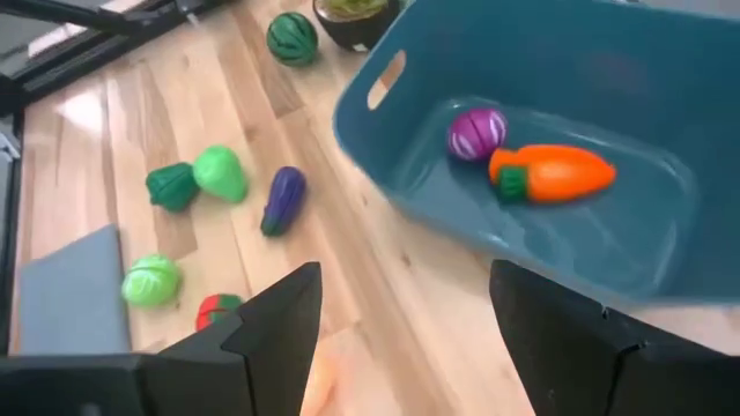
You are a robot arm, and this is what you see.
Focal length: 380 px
Q1. To reach the orange carrot from the image centre, should the gripper move away from or towards the image's right edge?
A. towards
B. away from
A1. A. towards

Q2. Without any mirroring error, which side of the gripper does the orange carrot show up on in the camera image, left or right?
A. left
B. right
A2. B. right

